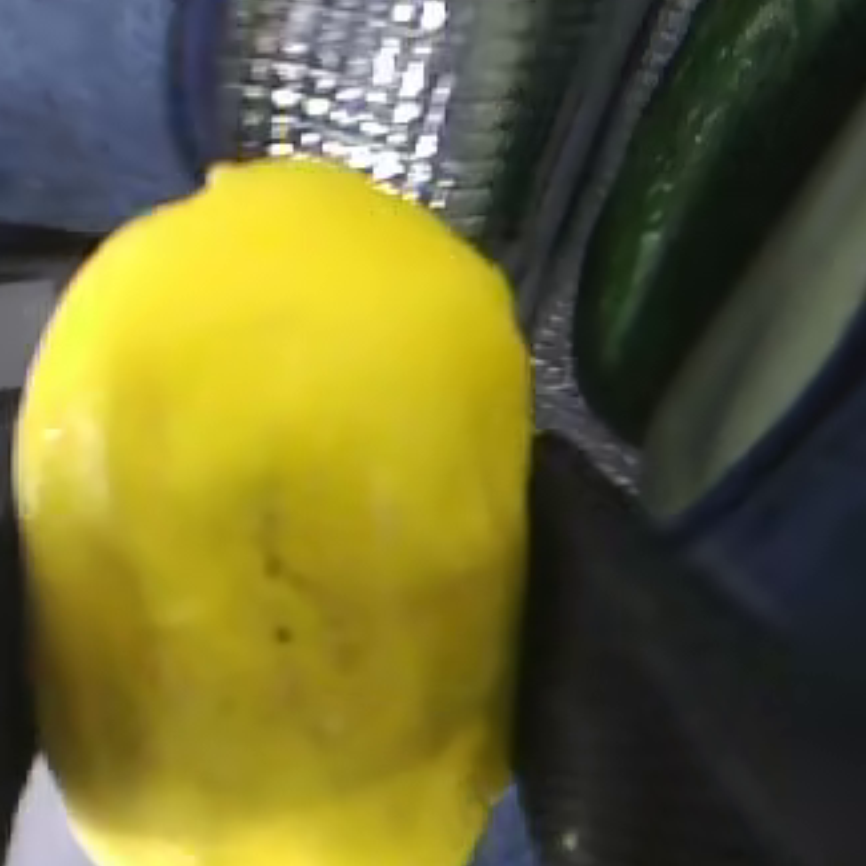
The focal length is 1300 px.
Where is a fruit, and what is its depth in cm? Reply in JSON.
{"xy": [273, 539], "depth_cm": 9.4}
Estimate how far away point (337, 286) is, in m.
0.097
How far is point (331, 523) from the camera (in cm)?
9.4
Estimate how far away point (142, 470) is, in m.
0.094
